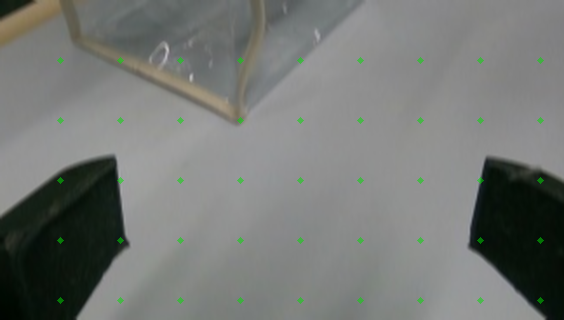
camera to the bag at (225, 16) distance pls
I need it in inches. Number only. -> 14.9
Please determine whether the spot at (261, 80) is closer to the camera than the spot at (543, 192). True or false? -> False
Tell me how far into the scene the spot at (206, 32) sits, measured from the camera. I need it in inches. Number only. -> 14.2
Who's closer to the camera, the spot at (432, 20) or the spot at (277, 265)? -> spot at (277, 265)
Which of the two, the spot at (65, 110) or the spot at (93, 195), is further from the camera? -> spot at (65, 110)
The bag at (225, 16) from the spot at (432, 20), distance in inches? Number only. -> 8.0
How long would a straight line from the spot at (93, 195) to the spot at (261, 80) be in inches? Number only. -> 10.2
